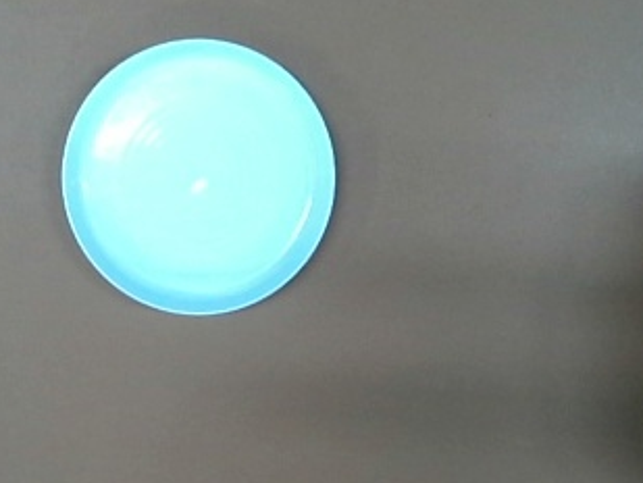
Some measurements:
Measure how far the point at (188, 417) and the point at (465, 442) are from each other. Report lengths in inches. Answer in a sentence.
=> Taking depth into account, the point at (188, 417) and the point at (465, 442) are 8.0 inches apart.
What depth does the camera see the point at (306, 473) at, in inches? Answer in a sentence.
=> The range from the camera to the point at (306, 473) is 23.1 inches.
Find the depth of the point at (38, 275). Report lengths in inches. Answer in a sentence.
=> In this image, the depth of the point at (38, 275) is roughly 21.8 inches.
